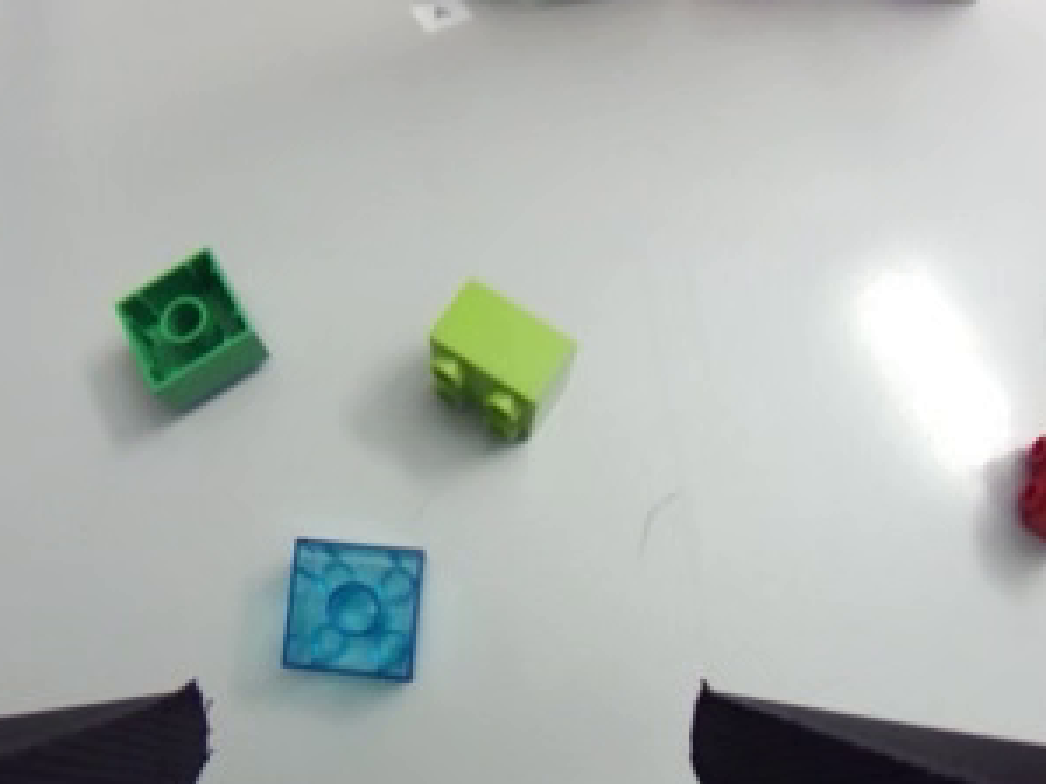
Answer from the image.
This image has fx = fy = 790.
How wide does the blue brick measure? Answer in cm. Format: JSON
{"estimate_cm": 3.1}
